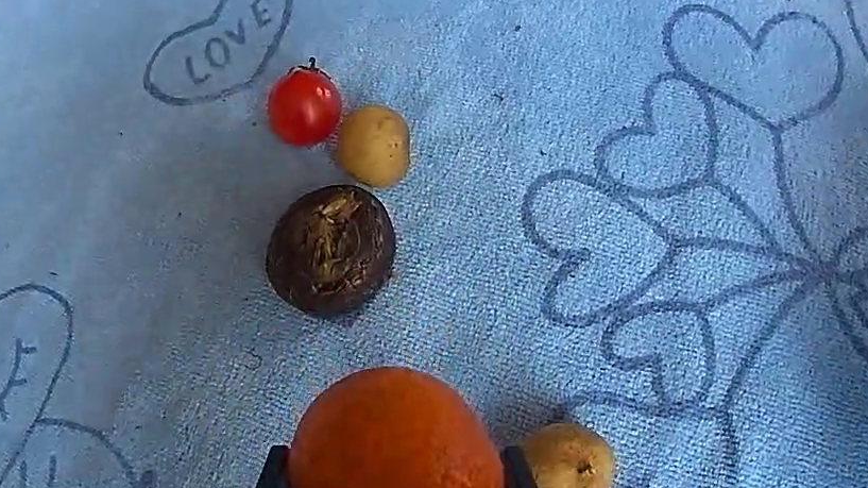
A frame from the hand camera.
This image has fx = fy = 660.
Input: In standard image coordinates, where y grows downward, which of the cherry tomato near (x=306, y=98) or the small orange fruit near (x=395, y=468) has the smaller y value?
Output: the cherry tomato
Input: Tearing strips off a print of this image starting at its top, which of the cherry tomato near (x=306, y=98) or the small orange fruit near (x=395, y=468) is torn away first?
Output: the cherry tomato
